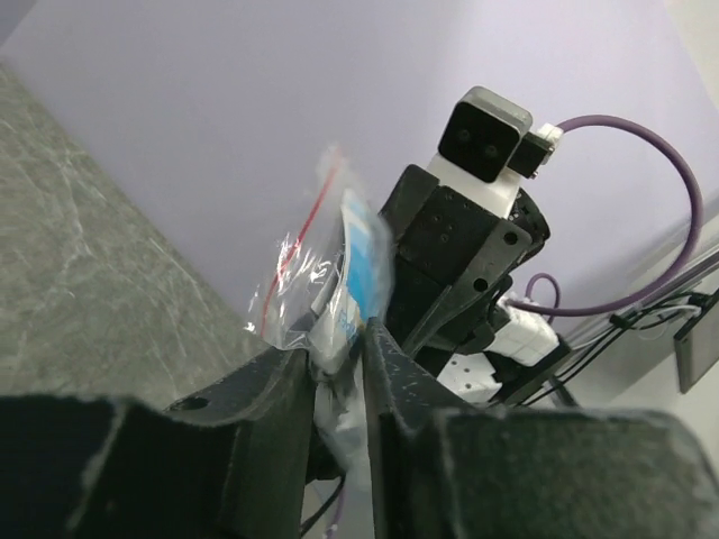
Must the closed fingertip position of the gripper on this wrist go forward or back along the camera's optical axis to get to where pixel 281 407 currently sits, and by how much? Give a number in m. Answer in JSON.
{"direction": "back", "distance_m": 0.070}

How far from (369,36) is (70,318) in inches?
22.41

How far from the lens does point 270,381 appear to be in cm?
8.9

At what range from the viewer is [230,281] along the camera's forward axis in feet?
2.609

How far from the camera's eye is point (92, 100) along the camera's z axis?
2.382ft

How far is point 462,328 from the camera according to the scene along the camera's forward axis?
25.8 centimetres

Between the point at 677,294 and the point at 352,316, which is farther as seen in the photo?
the point at 677,294

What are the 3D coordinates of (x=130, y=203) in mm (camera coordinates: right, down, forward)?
(-374, -113, 720)

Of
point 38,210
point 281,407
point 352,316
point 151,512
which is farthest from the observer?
point 38,210

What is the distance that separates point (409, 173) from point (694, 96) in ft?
2.262

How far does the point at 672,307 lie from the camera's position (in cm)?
63.9

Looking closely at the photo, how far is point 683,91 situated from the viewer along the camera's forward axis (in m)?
0.678

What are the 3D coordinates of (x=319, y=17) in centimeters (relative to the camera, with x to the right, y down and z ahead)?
(-5.9, -39.5, 67.5)

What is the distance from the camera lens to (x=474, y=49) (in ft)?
2.219

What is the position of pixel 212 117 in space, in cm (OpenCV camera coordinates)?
(-24.0, -25.6, 72.2)

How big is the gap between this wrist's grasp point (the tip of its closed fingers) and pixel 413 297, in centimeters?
9.3

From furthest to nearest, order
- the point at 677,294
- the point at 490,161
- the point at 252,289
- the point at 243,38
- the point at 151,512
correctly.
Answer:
the point at 252,289 → the point at 243,38 → the point at 677,294 → the point at 490,161 → the point at 151,512

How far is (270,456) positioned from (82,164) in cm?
76.4

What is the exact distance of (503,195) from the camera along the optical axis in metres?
0.259

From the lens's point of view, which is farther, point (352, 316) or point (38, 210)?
point (38, 210)

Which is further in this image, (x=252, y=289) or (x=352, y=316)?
(x=252, y=289)

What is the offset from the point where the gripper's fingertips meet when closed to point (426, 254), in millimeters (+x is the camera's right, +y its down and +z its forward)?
(43, -27, 87)

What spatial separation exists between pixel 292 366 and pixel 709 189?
869 millimetres

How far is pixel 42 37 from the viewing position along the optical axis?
70.5 cm

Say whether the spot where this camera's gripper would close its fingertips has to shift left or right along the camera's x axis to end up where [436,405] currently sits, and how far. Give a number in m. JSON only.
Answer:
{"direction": "right", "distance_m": 0.020}

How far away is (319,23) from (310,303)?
671 mm

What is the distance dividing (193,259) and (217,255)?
0.041m
